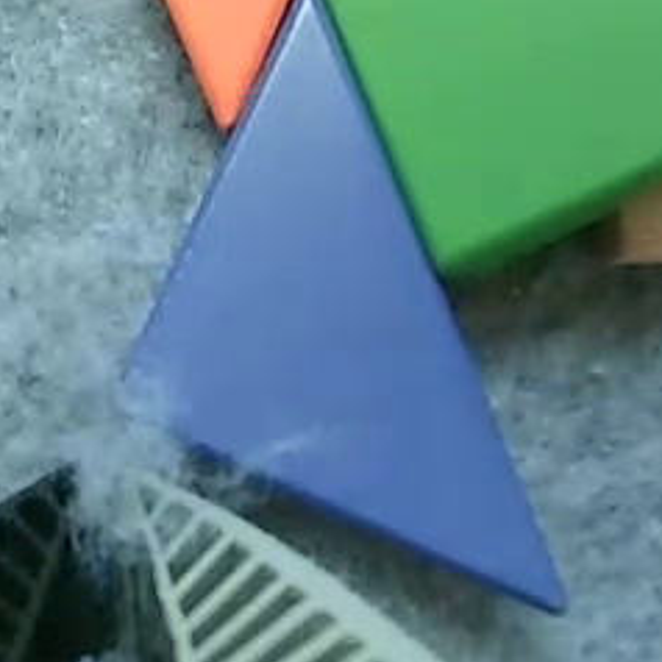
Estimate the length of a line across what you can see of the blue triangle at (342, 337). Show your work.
True span: about 3.0 cm
Endpoints: (157, 416), (444, 294)
Apparent span = sqrt((444 - 157)^2 + (416 - 294)^2) = 312 px
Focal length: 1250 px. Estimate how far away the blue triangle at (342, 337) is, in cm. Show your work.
Depth = focal length * true span / apparent span = 1250 * 3.0 / 312 = 12.0 cm
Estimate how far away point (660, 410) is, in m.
0.129
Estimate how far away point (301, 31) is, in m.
0.125
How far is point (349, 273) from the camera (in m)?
0.121
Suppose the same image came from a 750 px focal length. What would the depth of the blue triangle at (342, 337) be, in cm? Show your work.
Depth = focal length * true span / apparent span = 750 * 3.0 / 312 = 7.2 cm
